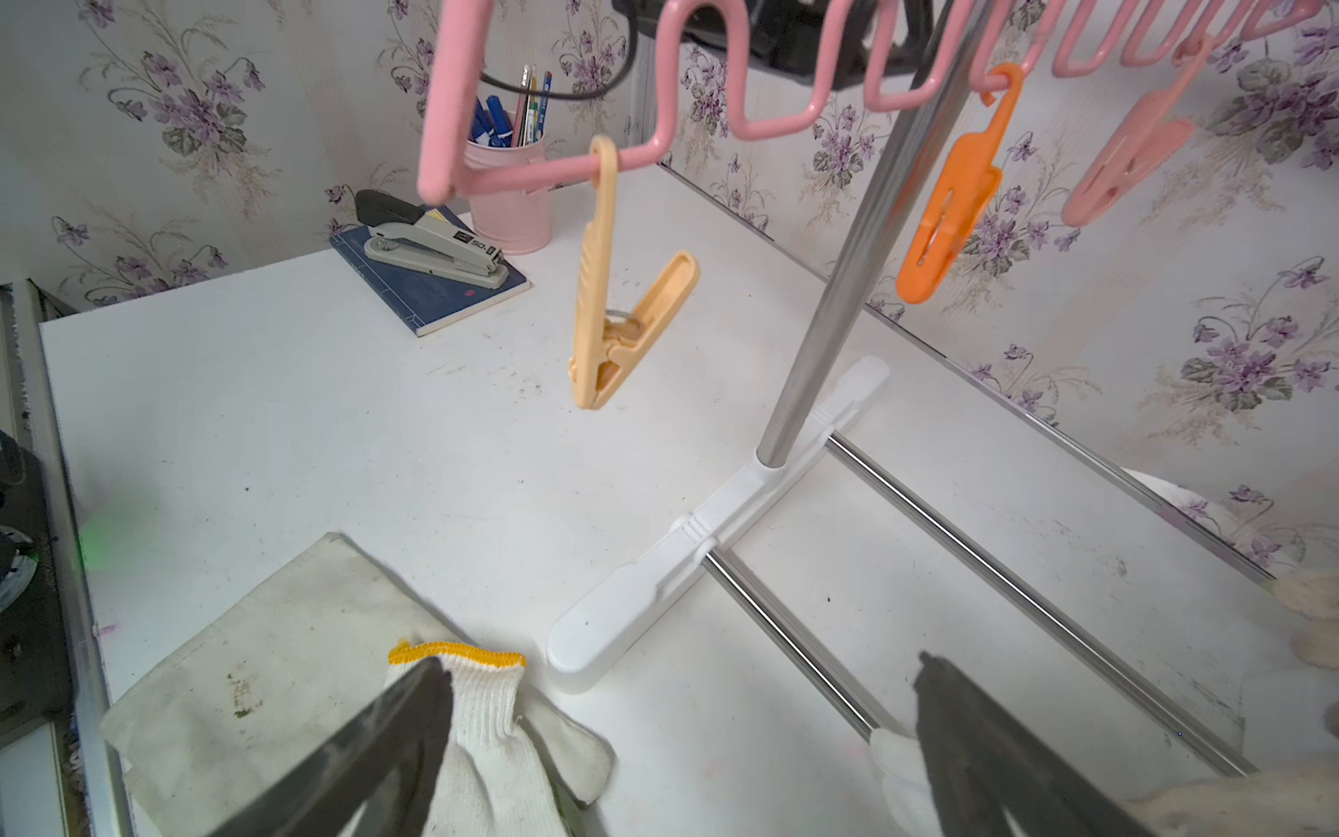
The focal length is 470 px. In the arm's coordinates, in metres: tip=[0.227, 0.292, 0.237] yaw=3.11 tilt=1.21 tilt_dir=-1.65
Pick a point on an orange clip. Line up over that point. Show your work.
Orange clip: pixel (969, 181)
Where the gripper would land: (619, 806)
Gap right in the picture ≈ 0.110 m
Gap up in the picture ≈ 0.162 m
Picture right, in the arm's axes = (cos(yaw), sin(yaw)) = (cos(3.11), sin(3.11)) = (-1.000, 0.032)
Picture up, in the arm's axes = (-sin(yaw), cos(yaw)) = (-0.032, -1.000)
Move = gap right × picture right + gap up × picture up = 0.110 × (-1.000, 0.032) + 0.162 × (-0.032, -1.000) = (-0.115, -0.158) m
Target = tip + move = (0.227, 0.292) + (-0.115, -0.158) = (0.112, 0.134) m
Length of the move = √((-0.115)² + (-0.158)²) = 0.195 m
Lined up before the move (within 0.02 m)? 0.195 ≥ 0.02, so no
